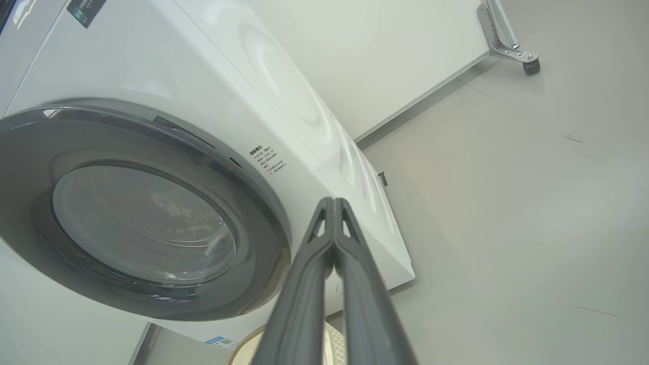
1. i need the depth for the door at (263, 238)
Report lengths in inches. Answer in JSON.
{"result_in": 14.5}
2. Estimate the distance between the camera and pixel (114, 171). Report lengths in inches. Answer in JSON.
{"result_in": 13.7}
3. Is the gap between the camera and pixel (205, 40) smaller than 20 inches? Answer in JSON.
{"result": true}
